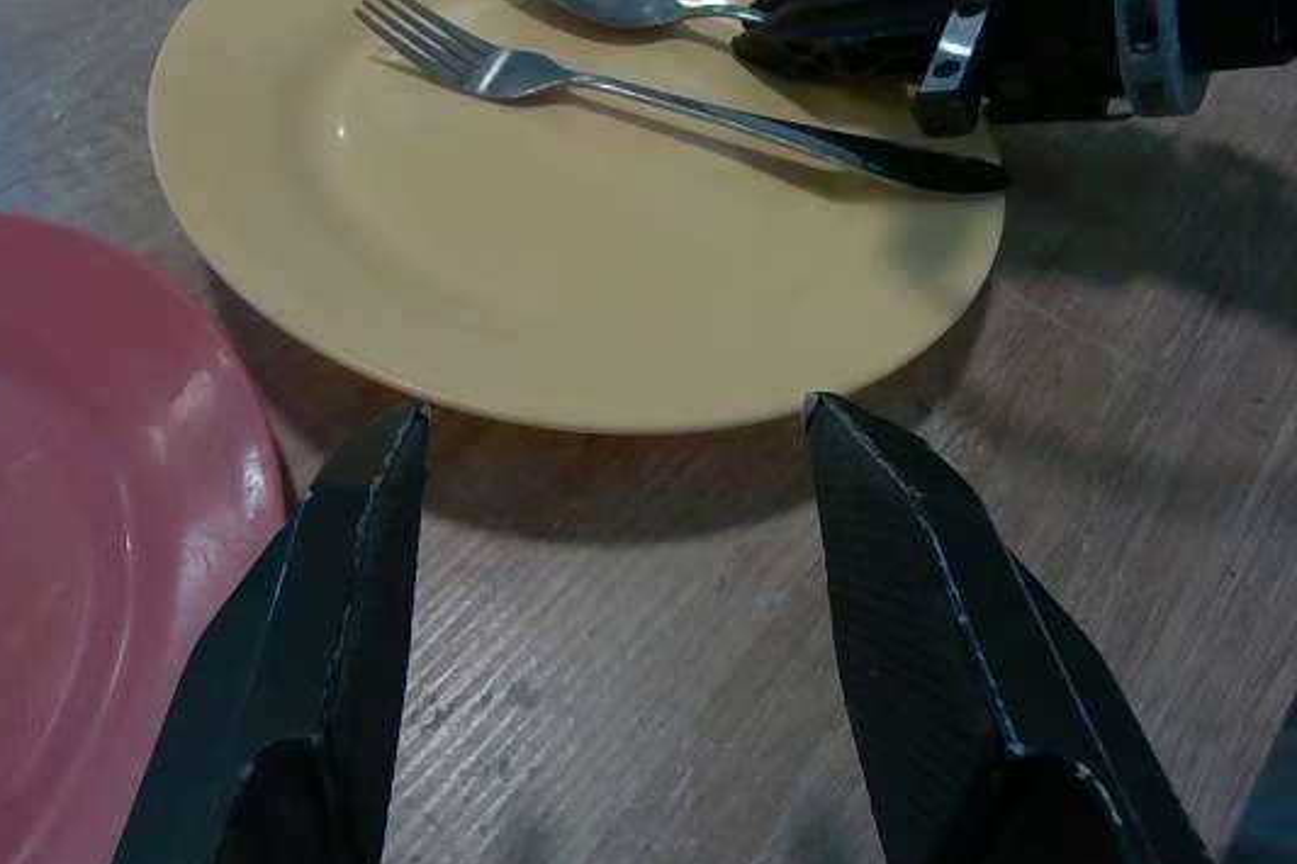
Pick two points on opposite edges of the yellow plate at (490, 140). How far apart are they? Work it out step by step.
Actual span: about 22.0 cm
Edges: (153, 73), (995, 242)
Span in the image = sqrt((995 - 153)^2 + (242 - 73)^2) = 859 px
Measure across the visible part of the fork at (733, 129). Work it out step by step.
Actual span: about 17.8 cm
Edges: (358, 18), (953, 194)
Span in the image = sqrt((953 - 358)^2 + (194 - 18)^2) = 620 px
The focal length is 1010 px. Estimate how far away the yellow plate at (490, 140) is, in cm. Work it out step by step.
Depth = focal length * actual span / span in the image = 1010 * 22.0 / 859 = 25.9 cm
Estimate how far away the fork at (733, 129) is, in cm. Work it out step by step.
Depth = focal length * actual span / span in the image = 1010 * 17.8 / 620 = 29.0 cm
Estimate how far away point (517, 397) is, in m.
0.21
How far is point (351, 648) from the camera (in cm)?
7.1
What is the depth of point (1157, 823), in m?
0.06
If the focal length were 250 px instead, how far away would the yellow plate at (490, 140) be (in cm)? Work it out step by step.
Depth = focal length * actual span / span in the image = 250 * 22.0 / 859 = 6.4 cm
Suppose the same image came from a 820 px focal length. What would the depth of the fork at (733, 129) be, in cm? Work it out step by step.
Depth = focal length * actual span / span in the image = 820 * 17.8 / 620 = 23.5 cm
